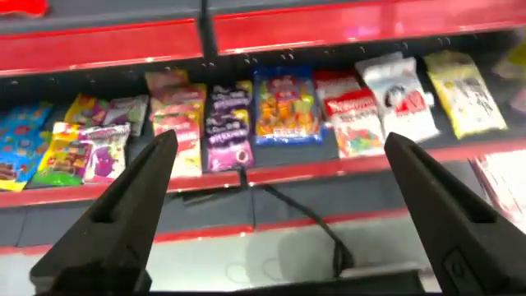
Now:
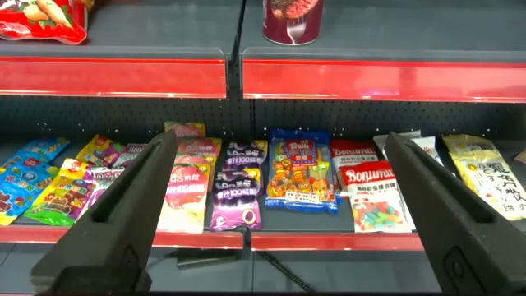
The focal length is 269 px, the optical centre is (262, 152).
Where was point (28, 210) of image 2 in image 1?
[35, 175]
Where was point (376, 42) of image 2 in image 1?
out of view
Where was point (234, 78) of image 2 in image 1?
[208, 35]
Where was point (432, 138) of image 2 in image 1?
[413, 59]
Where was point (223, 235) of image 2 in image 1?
[221, 175]
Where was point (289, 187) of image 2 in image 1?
[276, 124]
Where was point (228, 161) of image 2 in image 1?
[215, 105]
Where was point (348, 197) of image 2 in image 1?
[332, 127]
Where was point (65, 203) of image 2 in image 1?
[68, 165]
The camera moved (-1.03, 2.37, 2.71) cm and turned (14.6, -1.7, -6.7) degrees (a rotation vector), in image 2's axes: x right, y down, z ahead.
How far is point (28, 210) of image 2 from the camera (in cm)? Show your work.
Match in image 1: (35, 175)
Lens distortion: small
Without the rotation = (35, 175) rotated by (-14.6, 1.7, 6.7) degrees = (34, 218)
Shift in y = 218 - 210 = 8 px, too small to triangulate
Depth by eye ≈ 60.3 cm
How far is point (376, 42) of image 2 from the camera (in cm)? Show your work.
Match in image 1: out of view, so can't triangulate
Depth by eye ≈ 29.2 cm
